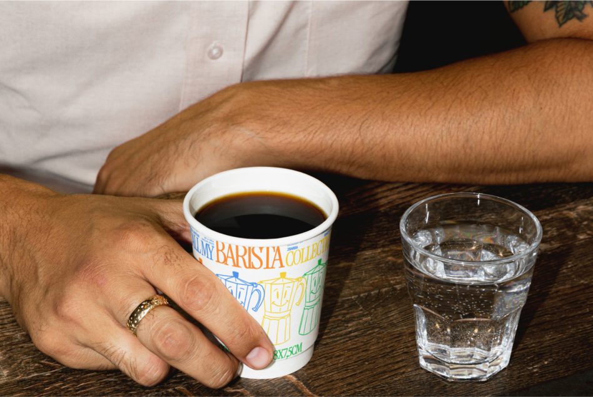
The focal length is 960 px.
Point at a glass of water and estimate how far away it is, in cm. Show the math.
Pixel: (467, 279)
Opposite edges: (461, 379), (473, 193)
Span in pixels = sqrt((473 - 461)**2 + (379 - 193)**2) = 186 px
Physical span ~ 9.7 cm
Depth = focal length * physical span / span in pixels = 960 * 9.7 / 186 = 50.1 cm
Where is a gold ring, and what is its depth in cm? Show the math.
Pixel: (144, 311)
Opposite edges: (127, 326), (162, 295)
Span in pixels = sqrt((162 - 127)**2 + (326 - 295)**2) = 47 px
Physical span ~ 2.4 cm
Depth = focal length * physical span / span in pixels = 960 * 2.4 / 47 = 49.0 cm
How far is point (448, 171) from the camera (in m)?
0.66
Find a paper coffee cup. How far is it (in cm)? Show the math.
Pixel: (269, 262)
Opposite edges: (243, 169), (299, 367)
Span in pixels = sqrt((299 - 243)**2 + (367 - 169)**2) = 206 px
Physical span ~ 10.3 cm
Depth = focal length * physical span / span in pixels = 960 * 10.3 / 206 = 48.0 cm
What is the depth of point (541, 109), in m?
0.66
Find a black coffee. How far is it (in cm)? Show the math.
Pixel: (260, 214)
Opposite edges: (195, 216), (326, 217)
Span in pixels = sqrt((326 - 195)**2 + (217 - 216)**2) = 131 px
Physical span ~ 6.9 cm
Depth = focal length * physical span / span in pixels = 960 * 6.9 / 131 = 50.6 cm
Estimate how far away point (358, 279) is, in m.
0.56
